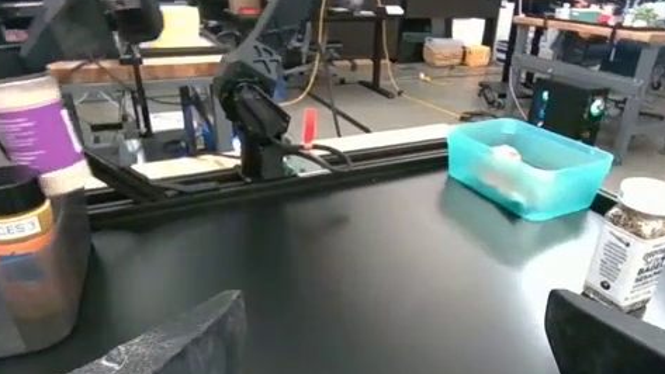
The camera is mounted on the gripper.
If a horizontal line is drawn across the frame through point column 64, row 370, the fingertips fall above it.
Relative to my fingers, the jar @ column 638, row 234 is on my right.
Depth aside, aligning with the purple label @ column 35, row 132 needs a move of 25.5 centimeters left and 0.8 centimeters up.
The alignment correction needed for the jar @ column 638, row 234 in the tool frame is 20.3 centimeters right and 6.9 centimeters down.
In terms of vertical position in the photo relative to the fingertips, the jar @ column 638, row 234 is further up.
